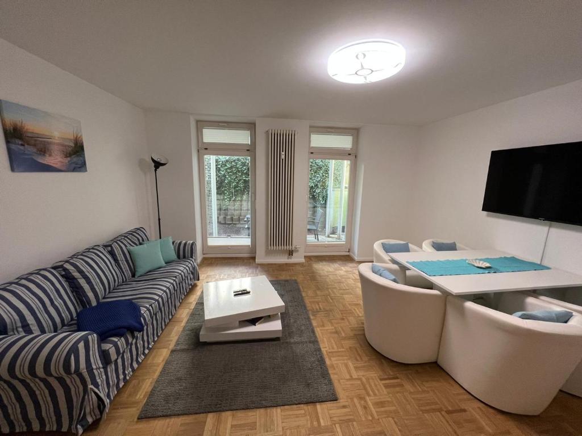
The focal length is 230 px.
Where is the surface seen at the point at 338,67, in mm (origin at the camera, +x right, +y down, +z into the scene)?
(366, -1163, 1747)

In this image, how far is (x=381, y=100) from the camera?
2.71 metres

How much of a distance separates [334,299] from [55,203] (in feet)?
10.1

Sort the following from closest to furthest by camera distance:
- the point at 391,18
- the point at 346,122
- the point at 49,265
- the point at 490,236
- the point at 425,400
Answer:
the point at 391,18
the point at 425,400
the point at 49,265
the point at 490,236
the point at 346,122

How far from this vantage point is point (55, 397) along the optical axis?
1319 millimetres

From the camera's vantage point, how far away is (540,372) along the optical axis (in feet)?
4.65

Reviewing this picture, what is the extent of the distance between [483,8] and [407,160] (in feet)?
10.5

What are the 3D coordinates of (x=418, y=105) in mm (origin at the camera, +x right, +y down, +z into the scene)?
(1606, -1427, 2867)

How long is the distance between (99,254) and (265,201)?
2.43m

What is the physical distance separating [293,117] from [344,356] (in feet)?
11.0

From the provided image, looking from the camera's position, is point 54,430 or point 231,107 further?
point 231,107

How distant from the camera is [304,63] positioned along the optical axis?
1.86 metres

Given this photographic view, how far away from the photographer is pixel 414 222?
4.24m

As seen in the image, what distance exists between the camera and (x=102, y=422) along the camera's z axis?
1.44 meters

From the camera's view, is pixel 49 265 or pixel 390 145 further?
pixel 390 145

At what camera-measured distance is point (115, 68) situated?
2.04 metres

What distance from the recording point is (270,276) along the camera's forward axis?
366 cm

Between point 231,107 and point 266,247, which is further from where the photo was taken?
point 266,247

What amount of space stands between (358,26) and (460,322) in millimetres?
2156

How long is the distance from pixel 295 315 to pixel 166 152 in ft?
10.6

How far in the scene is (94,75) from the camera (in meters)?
2.21

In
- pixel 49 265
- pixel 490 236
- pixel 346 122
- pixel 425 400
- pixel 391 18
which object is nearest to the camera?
pixel 391 18

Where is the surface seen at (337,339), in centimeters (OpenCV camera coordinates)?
(46, 120, 224)
